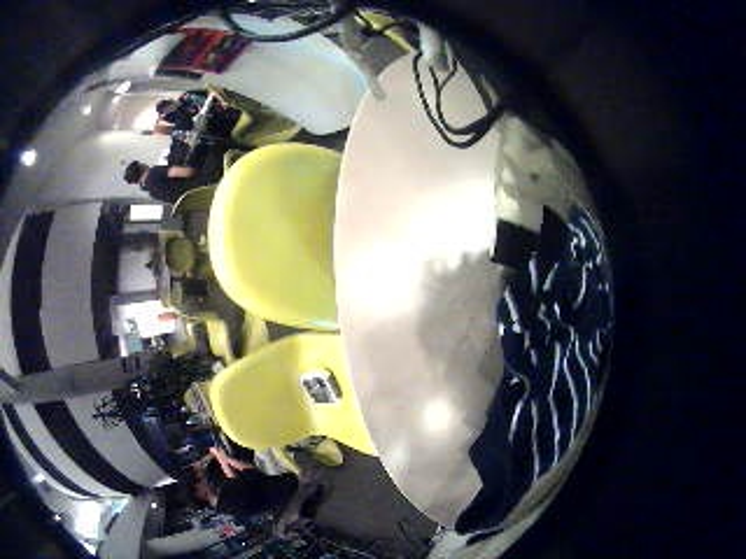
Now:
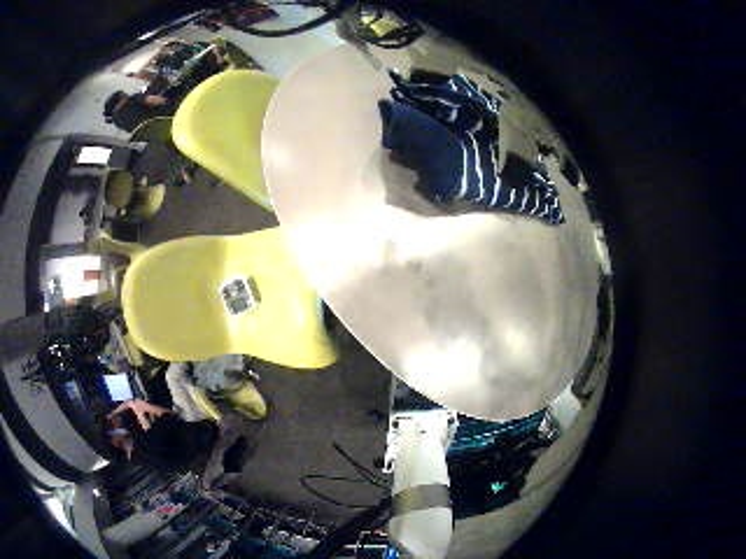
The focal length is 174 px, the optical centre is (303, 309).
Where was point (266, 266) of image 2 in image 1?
[344, 366]
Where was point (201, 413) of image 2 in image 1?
[282, 467]
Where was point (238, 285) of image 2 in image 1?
[320, 383]
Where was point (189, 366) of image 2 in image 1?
hidden
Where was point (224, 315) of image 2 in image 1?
[308, 405]
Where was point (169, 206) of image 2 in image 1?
hidden
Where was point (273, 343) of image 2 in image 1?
[356, 435]
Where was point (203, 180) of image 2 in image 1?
hidden
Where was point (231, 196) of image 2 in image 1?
hidden
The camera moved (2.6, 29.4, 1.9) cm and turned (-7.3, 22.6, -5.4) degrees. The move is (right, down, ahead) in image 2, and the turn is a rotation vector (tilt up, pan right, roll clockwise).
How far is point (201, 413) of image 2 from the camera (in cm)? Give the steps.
In image 1: (282, 467)
Lens distortion: too large to triangulate
Depth by eye ≈ 91.5 cm
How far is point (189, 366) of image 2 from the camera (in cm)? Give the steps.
In image 1: hidden, so can't triangulate
Depth by eye ≈ 108.2 cm
